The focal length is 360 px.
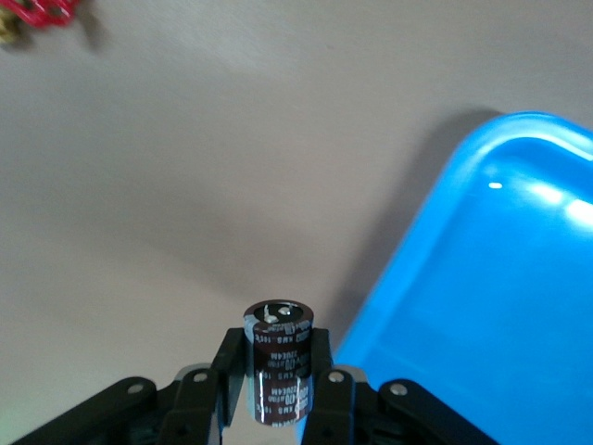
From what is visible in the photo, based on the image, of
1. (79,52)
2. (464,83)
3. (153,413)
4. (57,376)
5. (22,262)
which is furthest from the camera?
(57,376)

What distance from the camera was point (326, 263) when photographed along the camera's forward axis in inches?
9.54

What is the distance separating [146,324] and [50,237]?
98mm

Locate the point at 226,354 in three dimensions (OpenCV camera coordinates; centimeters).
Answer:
(-2.8, 4.9, 13.6)

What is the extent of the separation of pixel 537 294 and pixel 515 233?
4.3 centimetres

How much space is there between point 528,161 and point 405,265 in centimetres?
9.1

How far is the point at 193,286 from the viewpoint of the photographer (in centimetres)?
26.3

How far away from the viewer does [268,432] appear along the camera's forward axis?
288 mm

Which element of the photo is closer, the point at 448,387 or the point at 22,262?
the point at 448,387

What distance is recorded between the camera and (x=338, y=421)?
8.9 centimetres

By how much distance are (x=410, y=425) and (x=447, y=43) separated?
0.194 metres

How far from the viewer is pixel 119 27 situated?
0.223 metres

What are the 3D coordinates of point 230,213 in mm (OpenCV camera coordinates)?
(-47, -9, 244)

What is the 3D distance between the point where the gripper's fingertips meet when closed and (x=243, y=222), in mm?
107

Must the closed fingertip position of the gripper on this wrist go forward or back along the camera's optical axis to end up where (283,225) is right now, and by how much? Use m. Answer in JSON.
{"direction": "forward", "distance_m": 0.076}

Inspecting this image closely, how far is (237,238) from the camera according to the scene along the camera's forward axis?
24.8cm

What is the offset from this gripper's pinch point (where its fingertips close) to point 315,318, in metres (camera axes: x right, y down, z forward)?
(0.022, 0.003, 0.090)

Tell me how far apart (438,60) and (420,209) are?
0.281ft

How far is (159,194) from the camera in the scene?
0.248 metres

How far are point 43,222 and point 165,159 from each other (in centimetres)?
11.5

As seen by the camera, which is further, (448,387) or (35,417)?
(35,417)

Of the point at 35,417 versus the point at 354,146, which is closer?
the point at 354,146

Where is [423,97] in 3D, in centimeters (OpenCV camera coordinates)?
(7.2, -7.5, 20.7)

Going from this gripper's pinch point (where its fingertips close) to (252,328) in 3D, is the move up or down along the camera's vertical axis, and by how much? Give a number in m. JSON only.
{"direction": "up", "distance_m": 0.020}

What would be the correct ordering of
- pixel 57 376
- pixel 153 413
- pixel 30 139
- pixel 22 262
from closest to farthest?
pixel 153 413 < pixel 30 139 < pixel 22 262 < pixel 57 376

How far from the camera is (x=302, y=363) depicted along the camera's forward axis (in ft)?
0.493

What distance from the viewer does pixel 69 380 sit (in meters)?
0.305
